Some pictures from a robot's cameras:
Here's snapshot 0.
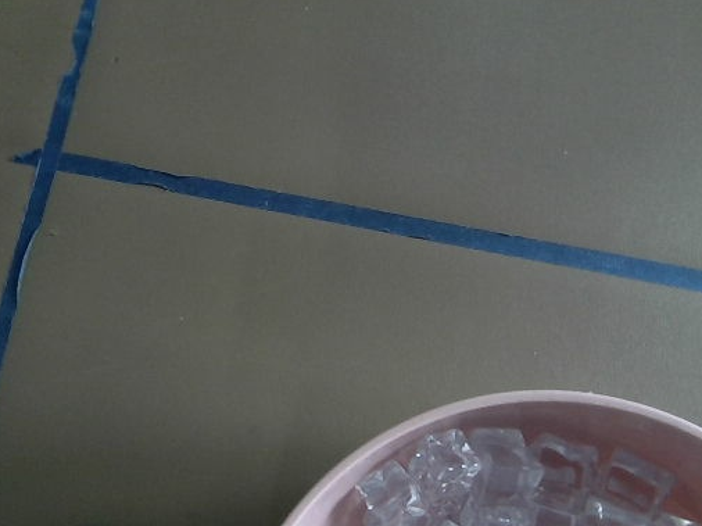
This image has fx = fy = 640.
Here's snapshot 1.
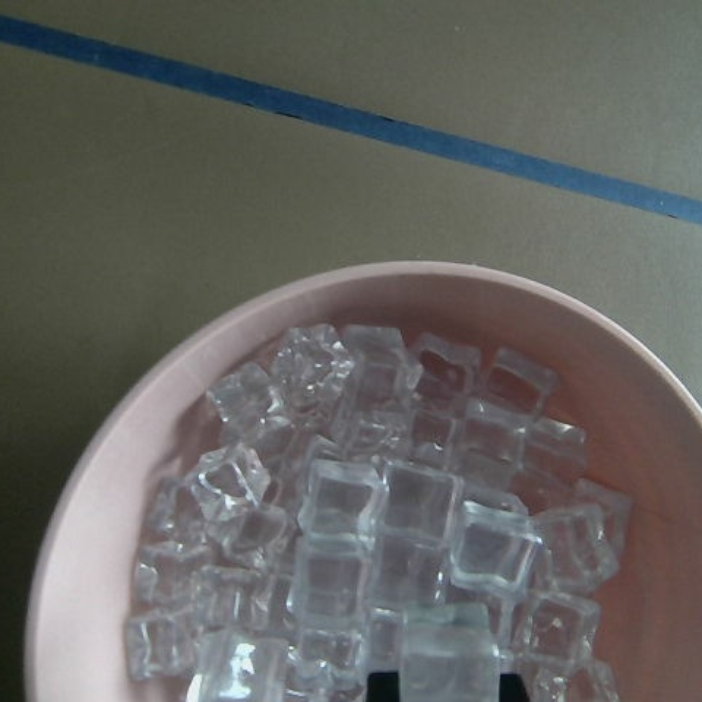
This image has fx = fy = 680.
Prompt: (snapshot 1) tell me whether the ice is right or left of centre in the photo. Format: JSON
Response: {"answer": "right"}

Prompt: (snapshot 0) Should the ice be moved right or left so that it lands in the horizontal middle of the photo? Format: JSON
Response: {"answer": "left"}

